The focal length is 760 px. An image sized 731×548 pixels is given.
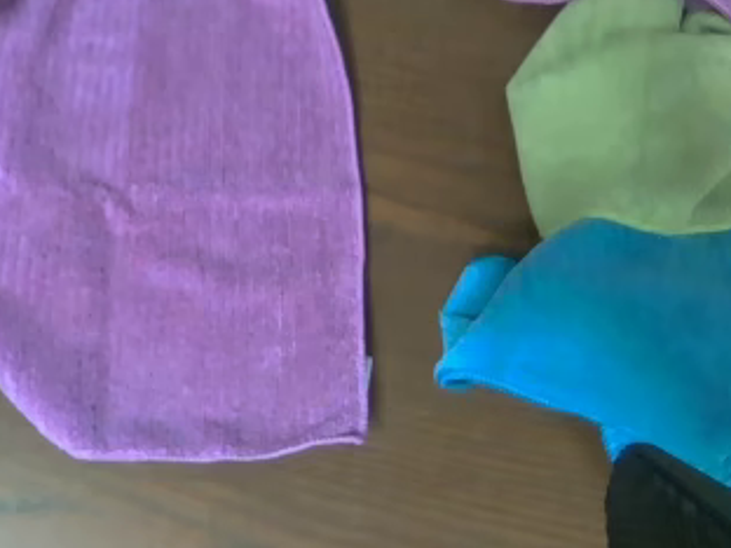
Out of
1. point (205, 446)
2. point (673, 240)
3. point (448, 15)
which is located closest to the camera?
point (205, 446)

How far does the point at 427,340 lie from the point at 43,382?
0.204m

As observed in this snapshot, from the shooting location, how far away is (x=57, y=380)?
0.381 meters

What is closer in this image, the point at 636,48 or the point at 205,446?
the point at 205,446

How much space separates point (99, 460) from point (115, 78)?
0.219m

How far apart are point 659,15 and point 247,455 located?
343 mm

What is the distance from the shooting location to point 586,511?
41.3 cm

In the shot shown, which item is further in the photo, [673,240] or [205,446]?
[673,240]

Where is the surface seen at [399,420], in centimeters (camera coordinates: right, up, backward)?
(1.6, -7.6, -41.0)

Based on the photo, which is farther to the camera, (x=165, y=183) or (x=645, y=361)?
(x=165, y=183)

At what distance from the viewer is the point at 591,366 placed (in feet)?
1.234

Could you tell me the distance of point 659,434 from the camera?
0.400 m

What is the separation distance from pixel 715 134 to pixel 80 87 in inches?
13.92

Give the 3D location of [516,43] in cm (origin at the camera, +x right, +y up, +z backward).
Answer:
(9.3, 14.4, -47.9)

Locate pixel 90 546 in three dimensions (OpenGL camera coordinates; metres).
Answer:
(-0.137, -0.135, -0.371)

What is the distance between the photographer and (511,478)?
0.411 metres

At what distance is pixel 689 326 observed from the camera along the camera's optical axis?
397 millimetres

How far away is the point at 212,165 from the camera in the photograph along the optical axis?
1.403 ft

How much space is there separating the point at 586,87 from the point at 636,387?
0.548 ft

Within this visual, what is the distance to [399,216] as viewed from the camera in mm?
439

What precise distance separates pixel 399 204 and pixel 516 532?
0.183m

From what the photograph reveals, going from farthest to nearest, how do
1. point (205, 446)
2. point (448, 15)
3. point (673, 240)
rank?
1. point (448, 15)
2. point (673, 240)
3. point (205, 446)

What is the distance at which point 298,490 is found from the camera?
0.393 meters
